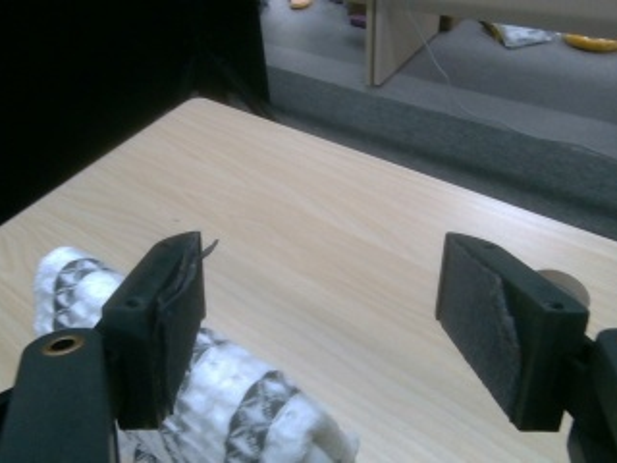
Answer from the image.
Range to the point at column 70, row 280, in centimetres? 16.8 centimetres from the camera.
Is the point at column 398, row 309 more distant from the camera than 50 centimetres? no
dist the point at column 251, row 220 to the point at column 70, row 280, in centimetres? It comes to 29.1 centimetres.
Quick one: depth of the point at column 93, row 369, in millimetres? 56 millimetres, roughly.
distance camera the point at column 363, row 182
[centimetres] Depth: 48.2 centimetres.
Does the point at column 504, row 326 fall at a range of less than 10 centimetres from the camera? yes
